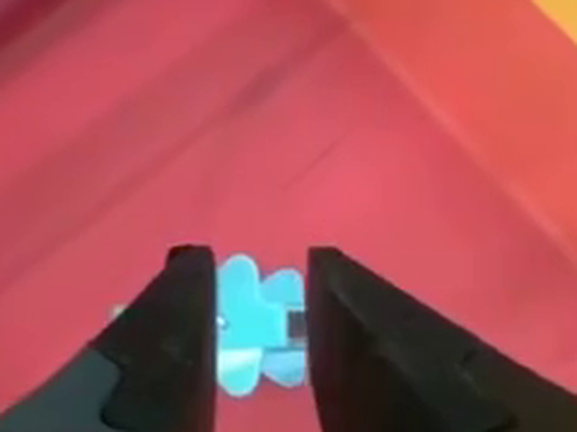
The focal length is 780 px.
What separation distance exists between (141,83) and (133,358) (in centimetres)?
17.0

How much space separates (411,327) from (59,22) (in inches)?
7.20

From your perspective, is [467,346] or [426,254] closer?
[467,346]

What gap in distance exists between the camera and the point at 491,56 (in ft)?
0.66

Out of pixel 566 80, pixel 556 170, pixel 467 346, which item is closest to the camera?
pixel 467 346

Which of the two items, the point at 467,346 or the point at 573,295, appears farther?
the point at 573,295

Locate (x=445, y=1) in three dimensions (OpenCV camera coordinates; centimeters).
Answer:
(3.9, -5.5, 20.1)

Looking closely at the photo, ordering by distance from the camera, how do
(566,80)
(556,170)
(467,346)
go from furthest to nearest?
(556,170) → (566,80) → (467,346)

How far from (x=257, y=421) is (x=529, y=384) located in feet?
0.53

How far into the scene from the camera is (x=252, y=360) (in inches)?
8.68

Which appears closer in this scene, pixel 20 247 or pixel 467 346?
pixel 467 346

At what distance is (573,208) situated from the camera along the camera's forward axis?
22.2 centimetres

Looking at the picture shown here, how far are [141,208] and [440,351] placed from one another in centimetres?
16.2

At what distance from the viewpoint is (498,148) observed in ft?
0.75

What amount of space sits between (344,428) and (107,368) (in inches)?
1.21

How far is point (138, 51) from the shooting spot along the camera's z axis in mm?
231

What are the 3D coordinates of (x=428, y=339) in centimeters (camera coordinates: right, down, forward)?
(1.3, 1.2, 7.9)

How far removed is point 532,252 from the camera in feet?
0.76

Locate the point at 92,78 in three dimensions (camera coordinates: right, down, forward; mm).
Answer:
(-59, -42, 229)

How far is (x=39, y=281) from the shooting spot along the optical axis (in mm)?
222

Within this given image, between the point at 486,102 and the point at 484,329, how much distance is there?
63mm

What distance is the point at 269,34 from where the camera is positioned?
0.23 meters

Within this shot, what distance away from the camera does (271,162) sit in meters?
0.23
